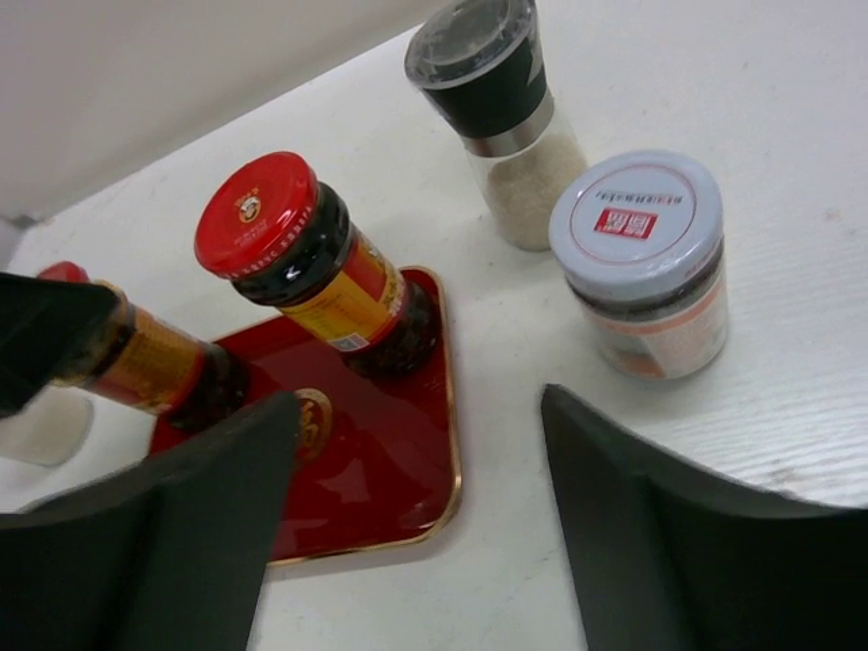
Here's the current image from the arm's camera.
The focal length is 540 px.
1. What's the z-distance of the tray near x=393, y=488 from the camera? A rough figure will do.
Roughly 29 centimeters.
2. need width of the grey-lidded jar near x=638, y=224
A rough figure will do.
6 centimeters
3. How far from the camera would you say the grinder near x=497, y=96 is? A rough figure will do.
23 centimeters from the camera.
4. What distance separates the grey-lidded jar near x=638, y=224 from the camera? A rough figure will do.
About 19 centimeters.
